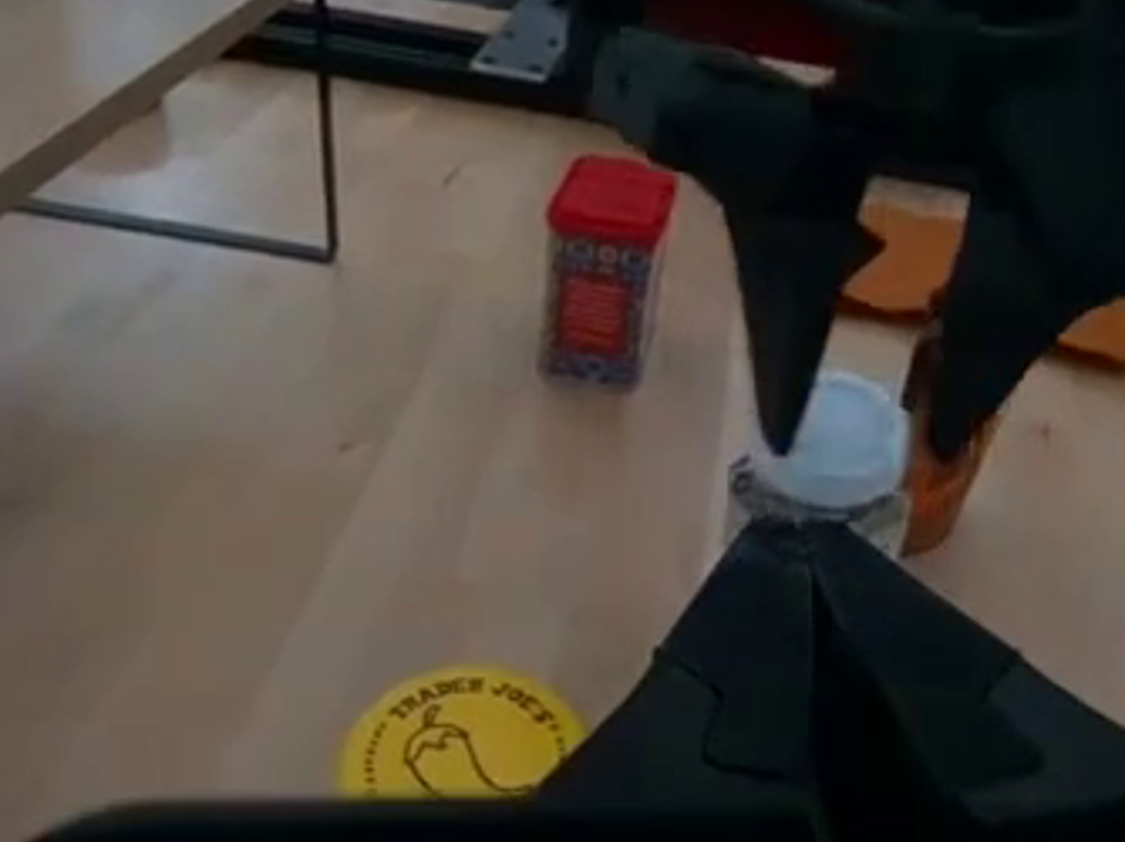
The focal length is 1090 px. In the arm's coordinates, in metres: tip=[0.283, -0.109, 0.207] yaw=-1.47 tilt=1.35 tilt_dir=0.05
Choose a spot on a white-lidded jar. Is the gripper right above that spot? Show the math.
White-lidded jar: at (830, 479)
Where the gripper would land: below the image
Gap right in the image ≈ 0.046 m
Gap up in the image ≈ 0.158 m
Image right, in the arm's axes = (cos(yaw), sin(yaw)) = (cos(-1.47), sin(-1.47)) = (0.101, -0.995)
Image up, in the arm's axes = (-sin(yaw), cos(yaw)) = (0.995, 0.101)
Move = gap right · image right + gap up · image up = 0.046 · (0.101, -0.995) + 0.158 · (0.995, 0.101) = (0.162, -0.030) m
Target = tip + move = (0.283, -0.109) + (0.162, -0.030) = (0.445, -0.139) m
Distance to move = √(0.162² + (-0.030)²) = 0.165 m
Lined up (within 0.02 m)? 0.165 ≥ 0.02, so no
